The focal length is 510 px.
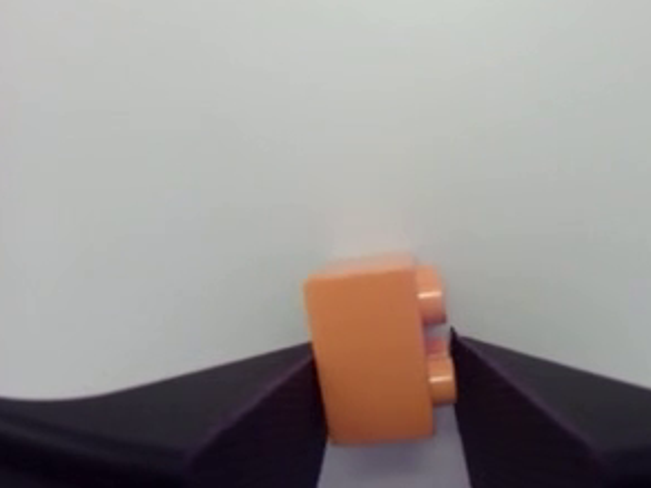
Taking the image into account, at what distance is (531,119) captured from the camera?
104mm

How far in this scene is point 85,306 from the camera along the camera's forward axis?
5.10 inches

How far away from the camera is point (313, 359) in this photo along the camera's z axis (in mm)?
95

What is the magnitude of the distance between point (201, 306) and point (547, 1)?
0.368 ft

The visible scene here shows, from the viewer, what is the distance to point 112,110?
0.408ft

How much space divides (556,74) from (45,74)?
0.140 metres

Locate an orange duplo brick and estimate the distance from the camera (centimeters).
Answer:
(377, 350), 9.4 centimeters

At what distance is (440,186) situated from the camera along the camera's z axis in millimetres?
109

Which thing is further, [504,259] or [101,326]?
[101,326]

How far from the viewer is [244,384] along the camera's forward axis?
0.070 m

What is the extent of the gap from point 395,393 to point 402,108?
0.203ft

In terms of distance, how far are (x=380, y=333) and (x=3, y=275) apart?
120mm

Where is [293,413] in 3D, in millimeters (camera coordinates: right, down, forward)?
(-6, 27, 78)

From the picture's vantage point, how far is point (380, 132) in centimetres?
11.1

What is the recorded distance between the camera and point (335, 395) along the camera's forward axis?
0.096 meters

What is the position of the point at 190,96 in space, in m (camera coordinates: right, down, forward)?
(-0.034, -0.036, 0.119)

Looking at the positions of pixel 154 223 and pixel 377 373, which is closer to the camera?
pixel 377 373
